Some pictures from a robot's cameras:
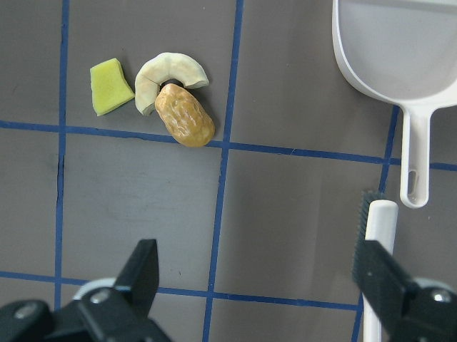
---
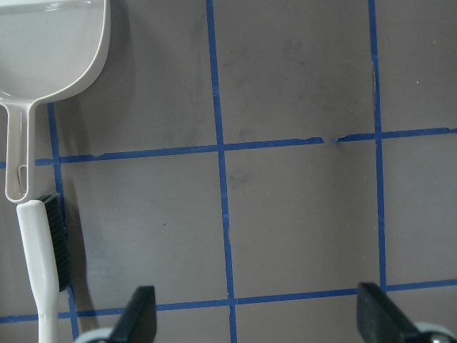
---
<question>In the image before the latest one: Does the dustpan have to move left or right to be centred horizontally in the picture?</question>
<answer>Left</answer>
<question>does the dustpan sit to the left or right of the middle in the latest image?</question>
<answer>Left</answer>
